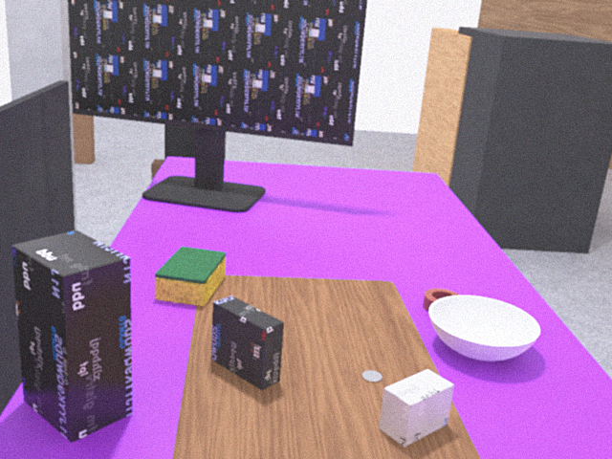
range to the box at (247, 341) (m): 0.72
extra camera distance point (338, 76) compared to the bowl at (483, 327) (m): 0.35
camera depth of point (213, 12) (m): 1.24
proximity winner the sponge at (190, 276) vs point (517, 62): sponge at (190, 276)
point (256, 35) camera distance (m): 1.24
